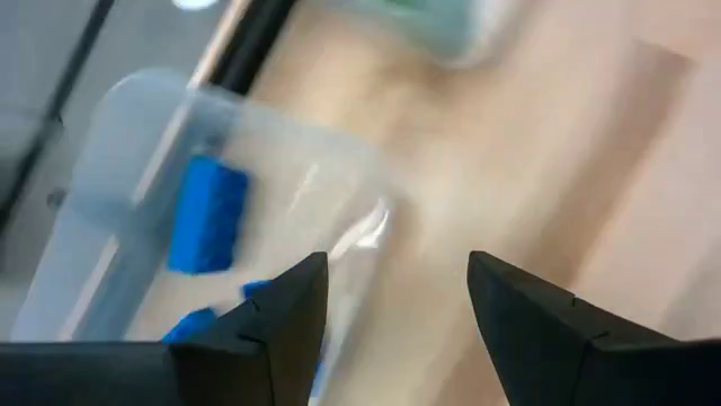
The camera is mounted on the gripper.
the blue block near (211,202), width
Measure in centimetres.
3.6 cm.
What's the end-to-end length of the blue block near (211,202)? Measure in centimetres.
6.5 cm.
